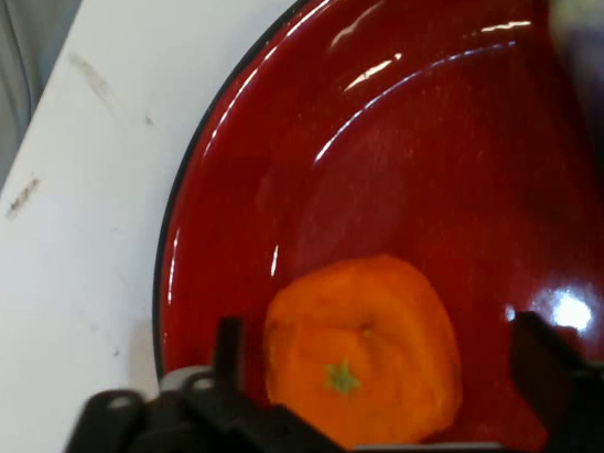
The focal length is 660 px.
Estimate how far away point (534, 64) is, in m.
0.22
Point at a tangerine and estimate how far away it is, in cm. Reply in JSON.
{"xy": [363, 349], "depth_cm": 20.4}
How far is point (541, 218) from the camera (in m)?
0.22
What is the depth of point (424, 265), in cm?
23.1
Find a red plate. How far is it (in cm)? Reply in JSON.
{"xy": [417, 157], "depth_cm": 23.4}
